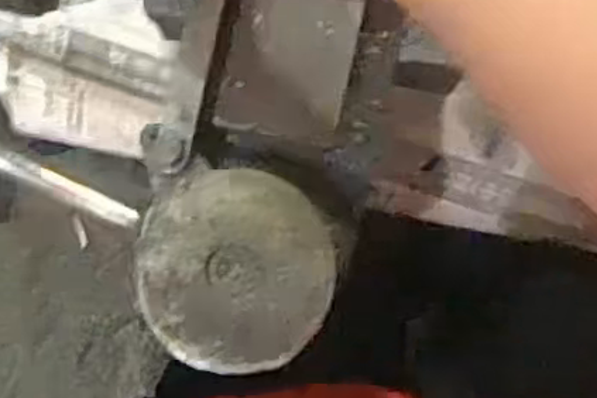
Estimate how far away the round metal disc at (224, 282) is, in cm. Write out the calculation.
Edge pixels: (236, 166), (236, 376)
Actual size ≈ 10.6 cm
Size in pixels = 376 - 166 = 210 px
Focal length ≈ 900 px
Distance from the camera = focal length · actual size / size in pixels = 900 · 10.6 / 210 = 45.4 cm
